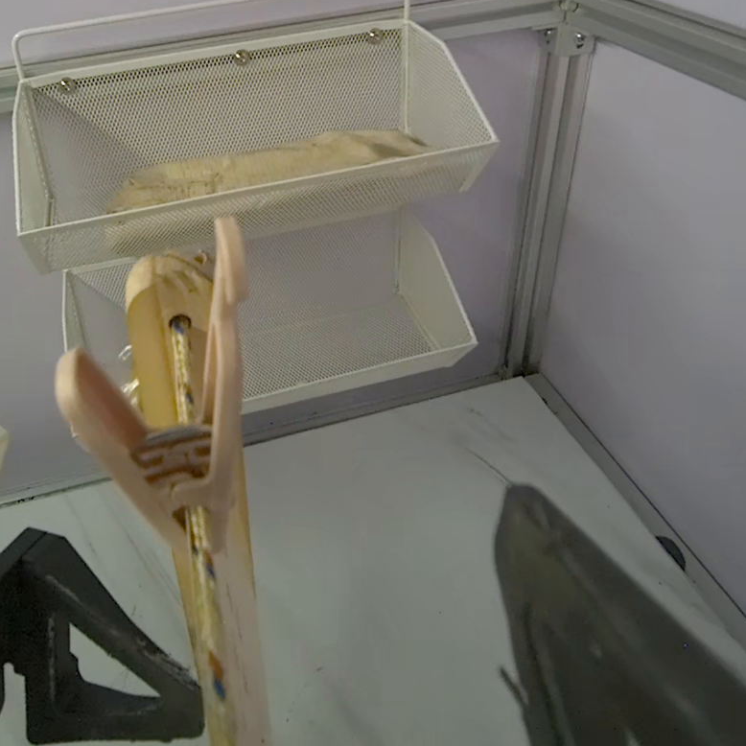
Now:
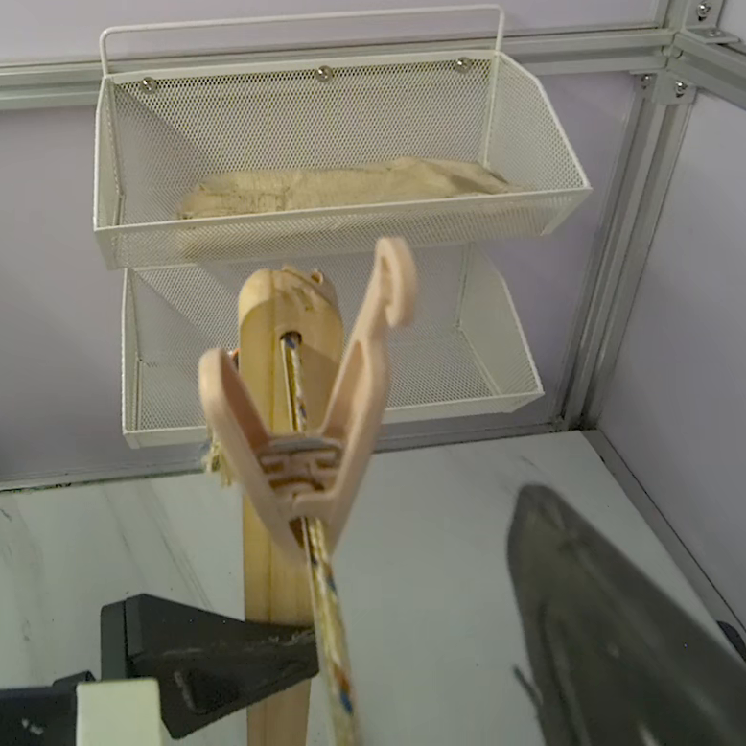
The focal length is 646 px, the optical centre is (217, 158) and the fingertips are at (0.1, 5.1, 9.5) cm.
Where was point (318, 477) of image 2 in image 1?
[197, 464]
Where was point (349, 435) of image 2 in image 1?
[214, 419]
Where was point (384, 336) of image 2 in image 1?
[232, 314]
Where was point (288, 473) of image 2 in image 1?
[167, 464]
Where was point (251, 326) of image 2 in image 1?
[137, 315]
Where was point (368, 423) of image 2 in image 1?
[226, 405]
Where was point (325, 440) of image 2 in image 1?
[202, 427]
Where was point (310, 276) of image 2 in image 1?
[193, 258]
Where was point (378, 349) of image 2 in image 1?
[229, 329]
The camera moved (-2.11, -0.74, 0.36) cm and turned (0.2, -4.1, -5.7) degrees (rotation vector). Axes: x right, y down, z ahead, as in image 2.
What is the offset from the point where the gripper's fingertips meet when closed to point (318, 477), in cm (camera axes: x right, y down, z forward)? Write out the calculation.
Match in image 1: (197, 464)
Lens distortion: small
Without the rotation = (197, 464) rotated by (-0.2, 4.1, 5.7) degrees = (213, 465)
Shift in x = 213 - 318 = -105 px
Pixels from centre = 213 - 217 = -4 px
Depth = (focal length * move right - pixels from centre * move ahead) / shift = (646 * (-2.11) - (-4) * 0.36) / (-105) = (-1363.06 - (-1.44)) / (-105) = -1361.62 / (-105) = 13.0 cm
Right of the camera ~ 2.0 cm
Down from the camera ~ 6.0 cm
Offset = (right, down, depth) - fingertips = (2.0, 6.0, 13.0) - (0.1, 5.1, 9.5) = (1.9, 0.9, 3.5) cm
Would closing now pinch that exact spot? no
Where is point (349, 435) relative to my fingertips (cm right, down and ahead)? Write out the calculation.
Match in image 1: (214, 419)
Lens distortion: small
Without the rotation = (214, 419) rotated by (-0.2, 4.1, 5.7) degrees = (234, 423)
Shift in x = 234 - 349 = -115 px
Pixels from centre = 234 - 217 = 17 px
Depth = (focal length * move right - pixels from centre * move ahead) / shift = (646 * (-2.11) - 17 * 0.36) / (-115) = (-1363.06 - 6.12) / (-115) = -1369.18 / (-115) = 11.9 cm
Right of the camera ~ 2.4 cm
Down from the camera ~ 4.8 cm
Offset = (right, down, depth) - fingertips = (2.4, 4.8, 11.9) - (0.1, 5.1, 9.5) = (2.3, -0.3, 2.4) cm
Would closing now pinch that exact spot? no
